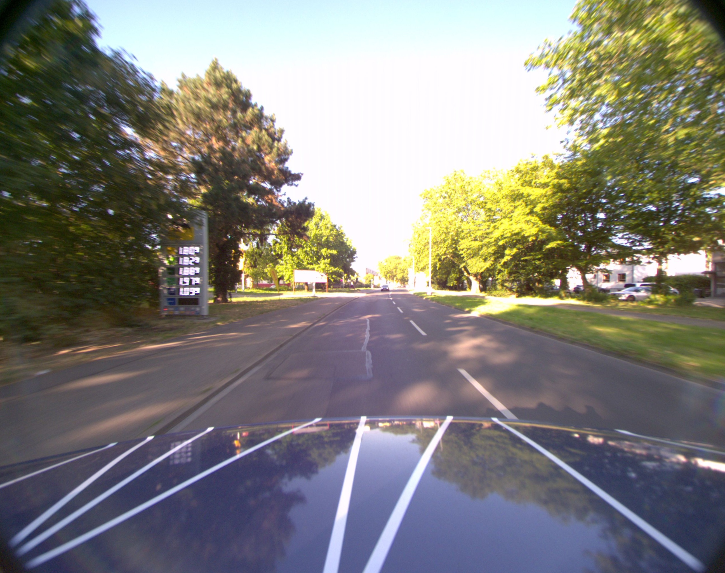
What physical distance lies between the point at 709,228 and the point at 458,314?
17662 millimetres

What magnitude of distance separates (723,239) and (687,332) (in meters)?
16.8

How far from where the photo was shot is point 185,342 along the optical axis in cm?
685

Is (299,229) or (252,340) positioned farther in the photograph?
(299,229)

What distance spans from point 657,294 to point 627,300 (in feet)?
6.62

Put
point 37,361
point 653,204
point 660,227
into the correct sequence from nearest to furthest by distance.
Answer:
point 37,361, point 660,227, point 653,204

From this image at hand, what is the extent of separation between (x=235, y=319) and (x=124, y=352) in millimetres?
4990

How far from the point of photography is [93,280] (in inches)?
279

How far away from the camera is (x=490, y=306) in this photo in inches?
555

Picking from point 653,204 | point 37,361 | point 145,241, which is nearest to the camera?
point 37,361

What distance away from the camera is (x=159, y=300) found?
959 cm

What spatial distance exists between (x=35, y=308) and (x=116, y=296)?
2.60 metres

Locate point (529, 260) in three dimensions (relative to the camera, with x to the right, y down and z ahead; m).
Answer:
(16.97, -2.97, 26.17)

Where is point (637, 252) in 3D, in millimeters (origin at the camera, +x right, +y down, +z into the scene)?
(22405, -3050, 20893)

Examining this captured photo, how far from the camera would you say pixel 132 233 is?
8.44m

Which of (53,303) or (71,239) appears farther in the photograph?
(71,239)

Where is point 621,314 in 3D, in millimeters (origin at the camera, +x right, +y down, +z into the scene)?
(11150, 1098, 11037)

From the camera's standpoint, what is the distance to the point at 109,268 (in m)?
7.51

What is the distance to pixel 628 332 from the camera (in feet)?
23.8

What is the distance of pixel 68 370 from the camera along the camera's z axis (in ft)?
15.3

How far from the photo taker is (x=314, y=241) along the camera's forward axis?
3439 centimetres

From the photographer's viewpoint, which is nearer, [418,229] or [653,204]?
[653,204]

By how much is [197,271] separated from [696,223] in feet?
92.8
